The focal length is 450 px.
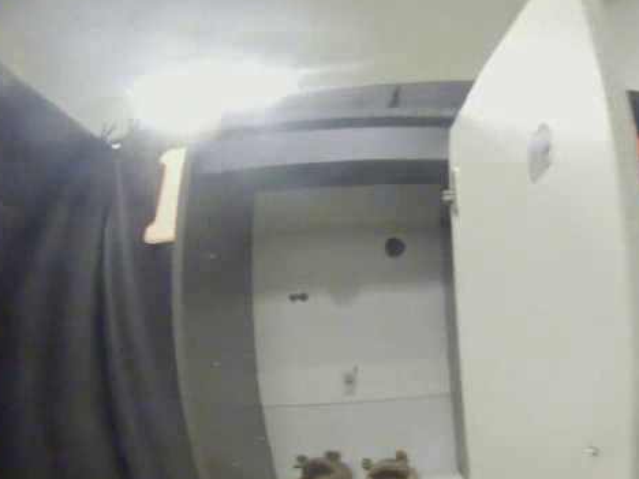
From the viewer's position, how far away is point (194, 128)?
1195 millimetres

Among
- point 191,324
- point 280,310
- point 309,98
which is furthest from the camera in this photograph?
point 309,98

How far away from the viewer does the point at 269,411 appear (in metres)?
0.761

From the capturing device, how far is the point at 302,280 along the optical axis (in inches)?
31.74

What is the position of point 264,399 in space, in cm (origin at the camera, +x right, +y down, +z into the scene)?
(-11.6, 31.2, 76.6)

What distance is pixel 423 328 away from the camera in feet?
2.501

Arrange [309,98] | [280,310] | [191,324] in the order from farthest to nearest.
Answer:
[309,98] → [280,310] → [191,324]

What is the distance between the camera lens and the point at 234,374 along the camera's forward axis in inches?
25.88

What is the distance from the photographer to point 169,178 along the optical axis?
1.153 m

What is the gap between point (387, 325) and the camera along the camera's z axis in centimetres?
77.2

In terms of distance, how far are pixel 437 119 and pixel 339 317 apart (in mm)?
441

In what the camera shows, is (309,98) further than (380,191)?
Yes

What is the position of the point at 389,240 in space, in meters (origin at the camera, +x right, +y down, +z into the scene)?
(0.127, 0.004, 0.809)

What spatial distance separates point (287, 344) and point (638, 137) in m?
0.921

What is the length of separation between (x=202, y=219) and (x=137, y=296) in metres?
0.577

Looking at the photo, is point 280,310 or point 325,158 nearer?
point 325,158

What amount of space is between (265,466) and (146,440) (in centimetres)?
43.3

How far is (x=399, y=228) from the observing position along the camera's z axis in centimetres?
81.3

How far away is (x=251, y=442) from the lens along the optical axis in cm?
65.6

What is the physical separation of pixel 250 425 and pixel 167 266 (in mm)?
542

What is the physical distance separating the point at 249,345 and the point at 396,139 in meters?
0.444

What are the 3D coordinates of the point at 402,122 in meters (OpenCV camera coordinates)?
(0.081, -0.154, 0.494)
